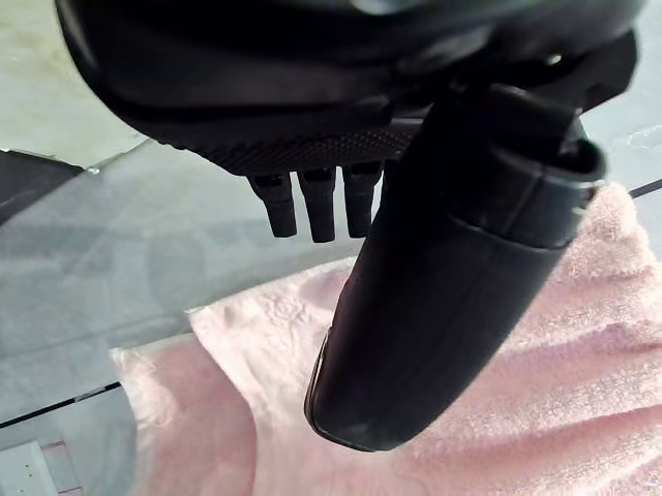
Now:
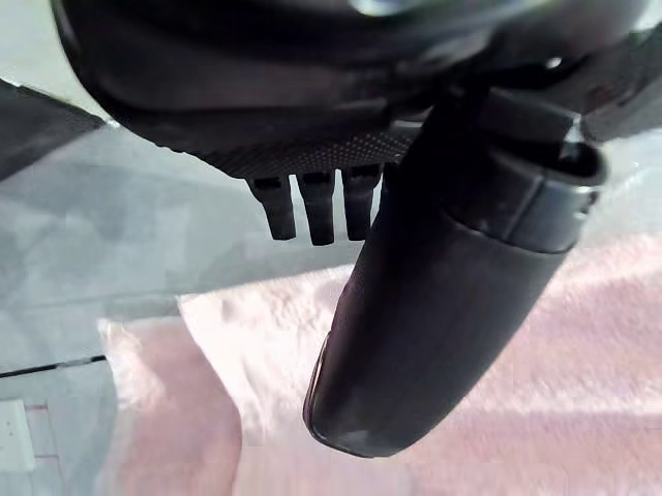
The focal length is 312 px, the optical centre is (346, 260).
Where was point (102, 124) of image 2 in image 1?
[83, 172]
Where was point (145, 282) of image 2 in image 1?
[146, 309]
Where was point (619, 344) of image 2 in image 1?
hidden
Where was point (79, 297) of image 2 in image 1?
[82, 333]
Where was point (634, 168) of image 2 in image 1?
hidden
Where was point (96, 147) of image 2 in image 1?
[80, 192]
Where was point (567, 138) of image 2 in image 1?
on the gripper
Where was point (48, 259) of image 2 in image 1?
[45, 303]
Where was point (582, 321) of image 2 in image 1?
hidden
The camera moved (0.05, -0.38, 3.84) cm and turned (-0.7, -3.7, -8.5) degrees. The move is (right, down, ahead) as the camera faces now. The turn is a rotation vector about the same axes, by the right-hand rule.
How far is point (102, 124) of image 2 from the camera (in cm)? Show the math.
Match in image 1: (83, 172)
Lens distortion: small
Without the rotation = (83, 172) rotated by (0.7, 3.7, 8.5) degrees = (130, 137)
Parallax in x = 130 - 102 = 28 px
Pixels from centre = 130 - 346 = -216 px
Depth = (focal length * move right - pixels from centre * move ahead) / parallax = (312 * 0.05 - (-216) * 3.84) / 28 = (15.6 - (-829.44)) / 28 = 845.04 / 28 = 30.2 cm
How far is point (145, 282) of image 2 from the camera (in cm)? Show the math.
Match in image 1: (146, 309)
Lens distortion: small
Without the rotation = (146, 309) rotated by (0.7, 3.7, 8.5) degrees = (169, 276)
Parallax in x = 169 - 145 = 24 px
Pixels from centre = 169 - 346 = -177 px
Depth = (focal length * move right - pixels from centre * move ahead) / parallax = (312 * 0.05 - (-177) * 3.84) / 24 = (15.6 - (-679.68)) / 24 = 695.28 / 24 = 29.0 cm
